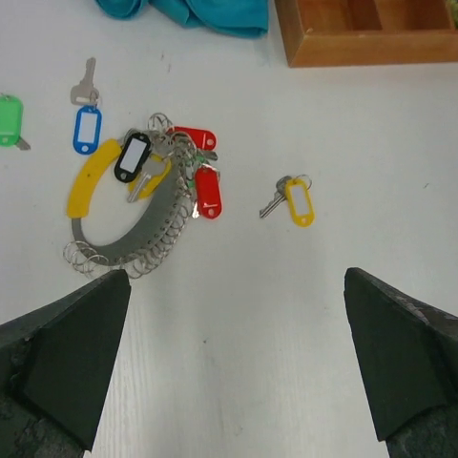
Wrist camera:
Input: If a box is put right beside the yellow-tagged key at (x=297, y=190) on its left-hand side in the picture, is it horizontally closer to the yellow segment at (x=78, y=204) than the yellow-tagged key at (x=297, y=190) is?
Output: yes
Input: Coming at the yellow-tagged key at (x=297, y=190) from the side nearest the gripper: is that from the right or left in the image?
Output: left
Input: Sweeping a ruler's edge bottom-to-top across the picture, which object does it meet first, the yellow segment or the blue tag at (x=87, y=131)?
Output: the yellow segment
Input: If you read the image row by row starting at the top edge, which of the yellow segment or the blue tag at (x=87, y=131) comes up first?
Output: the blue tag
